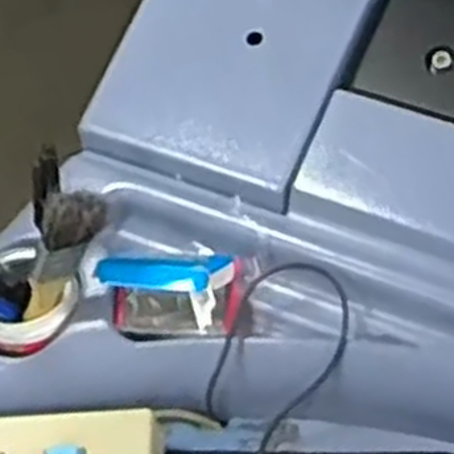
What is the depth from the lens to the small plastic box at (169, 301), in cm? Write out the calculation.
Edges: (94, 276), (245, 275)
Real span across the line of sight ≈ 7.6 cm
Apparent span = sqrt((245 - 94)^2 + (276 - 275)^2) = 151 px
Focal length ≈ 990 px
Depth = focal length * real span / apparent span = 990 * 7.6 / 151 = 49.8 cm
